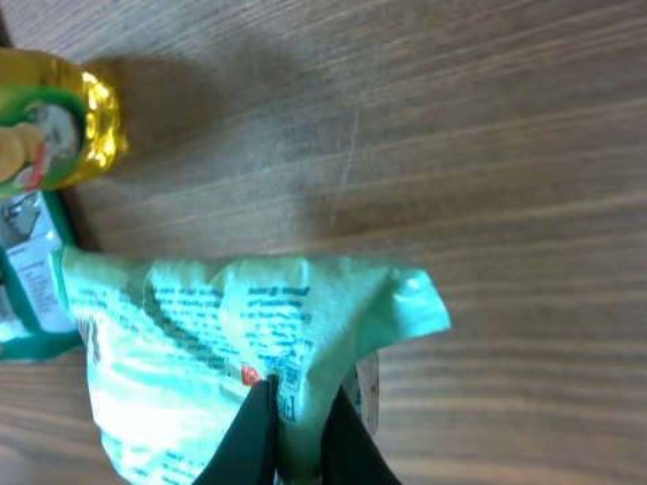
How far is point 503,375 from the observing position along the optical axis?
0.545 ft

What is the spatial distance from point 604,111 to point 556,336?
74mm

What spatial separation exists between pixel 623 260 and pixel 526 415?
0.222ft

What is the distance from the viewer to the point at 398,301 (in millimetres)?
87

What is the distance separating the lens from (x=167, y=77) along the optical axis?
189 mm

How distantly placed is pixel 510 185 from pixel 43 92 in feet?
0.602

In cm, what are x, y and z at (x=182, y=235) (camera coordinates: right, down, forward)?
(-7.0, -0.4, 21.4)

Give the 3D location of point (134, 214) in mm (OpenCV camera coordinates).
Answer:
(-99, -15, 224)

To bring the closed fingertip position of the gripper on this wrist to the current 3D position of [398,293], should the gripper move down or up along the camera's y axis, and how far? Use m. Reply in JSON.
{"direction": "up", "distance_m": 0.025}

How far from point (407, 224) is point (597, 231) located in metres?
0.060

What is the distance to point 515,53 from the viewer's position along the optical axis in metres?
0.134

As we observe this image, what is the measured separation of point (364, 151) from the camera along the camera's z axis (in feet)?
0.534

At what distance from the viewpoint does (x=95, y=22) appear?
7.77 inches

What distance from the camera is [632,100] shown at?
0.414 feet

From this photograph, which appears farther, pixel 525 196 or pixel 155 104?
pixel 155 104

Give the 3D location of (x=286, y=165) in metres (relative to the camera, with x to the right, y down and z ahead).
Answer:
(-0.015, -0.032, 0.178)

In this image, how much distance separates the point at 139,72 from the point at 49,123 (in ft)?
0.151

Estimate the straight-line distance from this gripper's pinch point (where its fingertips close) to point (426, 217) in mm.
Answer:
90

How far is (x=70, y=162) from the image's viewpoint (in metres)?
0.194

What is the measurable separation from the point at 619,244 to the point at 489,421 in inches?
3.23

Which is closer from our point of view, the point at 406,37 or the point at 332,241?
the point at 406,37

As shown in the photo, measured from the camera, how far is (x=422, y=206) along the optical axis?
160mm

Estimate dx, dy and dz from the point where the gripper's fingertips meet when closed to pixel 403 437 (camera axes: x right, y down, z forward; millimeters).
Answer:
(40, 51, 99)

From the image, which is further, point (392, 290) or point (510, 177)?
point (510, 177)

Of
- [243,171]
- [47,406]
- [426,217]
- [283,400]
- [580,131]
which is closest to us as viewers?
[283,400]

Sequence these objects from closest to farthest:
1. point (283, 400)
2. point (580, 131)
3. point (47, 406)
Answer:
point (283, 400) < point (580, 131) < point (47, 406)

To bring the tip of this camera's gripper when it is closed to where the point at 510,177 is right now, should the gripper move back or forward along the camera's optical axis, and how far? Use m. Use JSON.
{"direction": "forward", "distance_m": 0.050}
